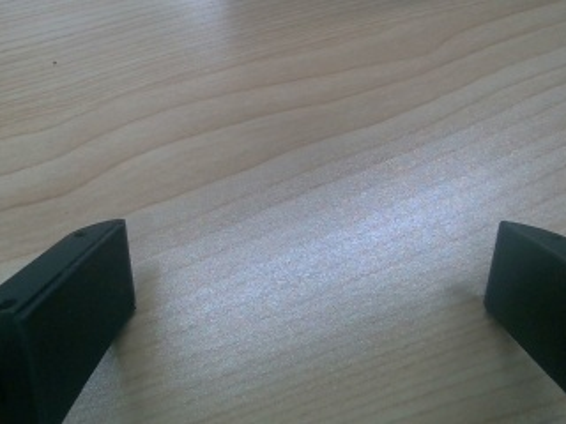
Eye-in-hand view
1. Which is the closer of the two, the surface at (374, 151) or the surface at (53, 276)?
the surface at (53, 276)
2. The surface at (374, 151) to the surface at (53, 276), how far in cm? A rough figure will do.
9cm
3. how far the surface at (487, 22) from the surface at (559, 230)
(Unit: cm) A rough figure will do.
9cm
4. From the camera's point of view, how much farther is the surface at (487, 22) than the surface at (559, 230) in cm? A rough figure will do.
4cm
5. Need to know the nearer one: the surface at (501, 357) or the surface at (32, 78).
the surface at (501, 357)
6. Depth to the surface at (393, 138), please. (Unit: cm) A rough figure will do.
12cm
